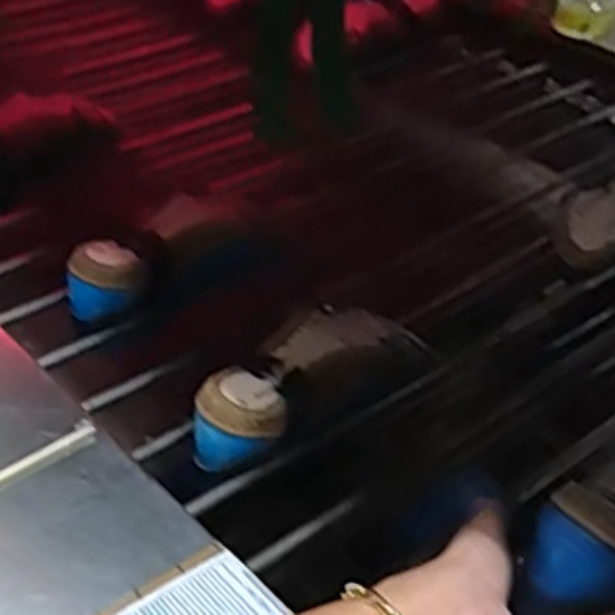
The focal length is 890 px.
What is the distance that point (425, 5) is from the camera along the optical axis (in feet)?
4.409

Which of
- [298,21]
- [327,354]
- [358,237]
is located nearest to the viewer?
[327,354]

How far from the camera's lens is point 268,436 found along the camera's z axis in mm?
624

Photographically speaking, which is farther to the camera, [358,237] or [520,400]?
[358,237]

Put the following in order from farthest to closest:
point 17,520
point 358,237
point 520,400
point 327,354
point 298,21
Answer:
1. point 298,21
2. point 358,237
3. point 520,400
4. point 327,354
5. point 17,520

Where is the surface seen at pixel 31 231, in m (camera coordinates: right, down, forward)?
(-0.270, -0.075, 0.870)

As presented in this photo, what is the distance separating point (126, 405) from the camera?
2.520ft

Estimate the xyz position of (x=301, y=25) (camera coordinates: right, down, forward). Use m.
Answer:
(-0.012, -0.295, 1.029)

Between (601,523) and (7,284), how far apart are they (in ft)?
1.832

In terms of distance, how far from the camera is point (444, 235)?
3.102 ft

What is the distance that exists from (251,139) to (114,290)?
385 millimetres

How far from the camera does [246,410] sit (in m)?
0.607

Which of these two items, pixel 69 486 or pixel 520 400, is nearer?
pixel 69 486

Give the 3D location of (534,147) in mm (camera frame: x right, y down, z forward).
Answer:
(264, -183, 1162)

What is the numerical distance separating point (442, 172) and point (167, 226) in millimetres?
401

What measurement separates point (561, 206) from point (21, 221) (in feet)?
1.805

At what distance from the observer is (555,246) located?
96.1 cm

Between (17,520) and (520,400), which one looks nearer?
(17,520)

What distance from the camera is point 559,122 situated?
1226 millimetres

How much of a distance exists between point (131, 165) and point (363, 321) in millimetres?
418

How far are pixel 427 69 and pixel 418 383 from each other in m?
0.669

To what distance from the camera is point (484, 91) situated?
4.318 ft

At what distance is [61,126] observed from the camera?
0.952m
